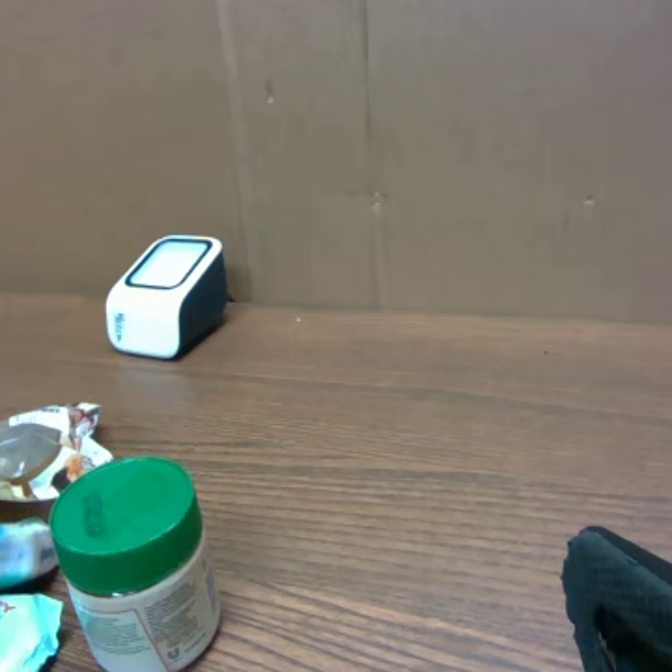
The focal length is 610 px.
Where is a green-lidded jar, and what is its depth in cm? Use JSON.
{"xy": [126, 519], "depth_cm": 26.4}
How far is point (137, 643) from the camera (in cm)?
26.6
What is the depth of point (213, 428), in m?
0.48
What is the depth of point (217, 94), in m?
0.62
